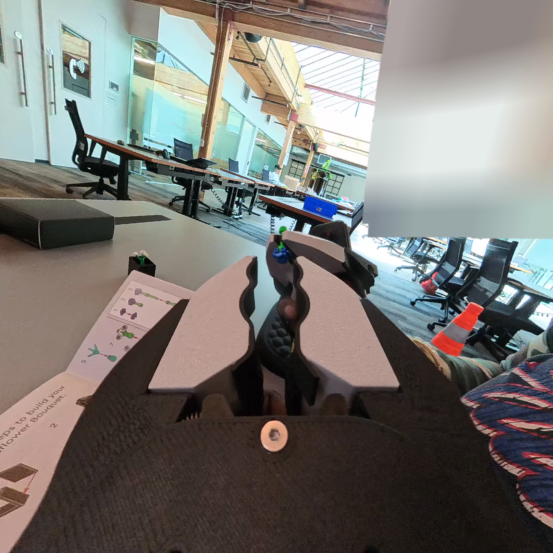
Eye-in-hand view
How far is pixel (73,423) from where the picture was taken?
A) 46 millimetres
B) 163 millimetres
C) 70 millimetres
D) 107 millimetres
B)
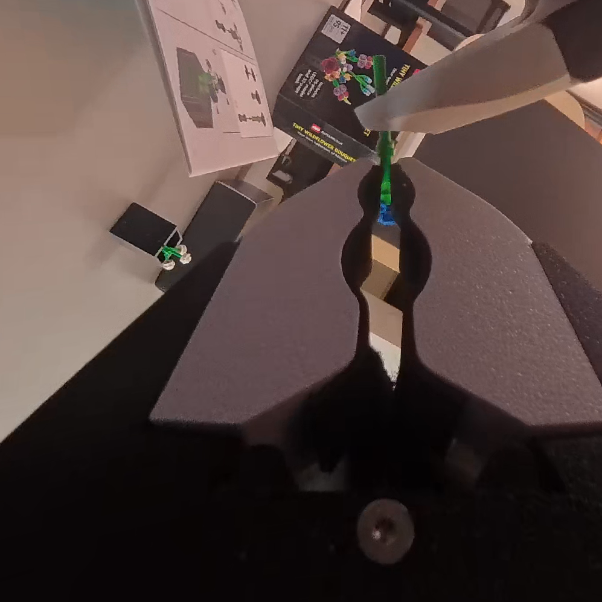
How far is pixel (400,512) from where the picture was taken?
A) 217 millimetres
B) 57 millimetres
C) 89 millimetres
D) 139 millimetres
B)
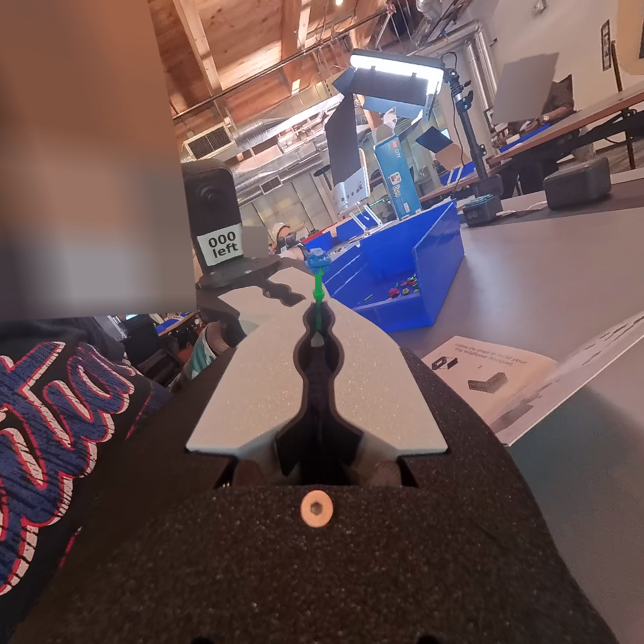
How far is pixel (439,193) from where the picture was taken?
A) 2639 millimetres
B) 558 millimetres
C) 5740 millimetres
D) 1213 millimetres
A)
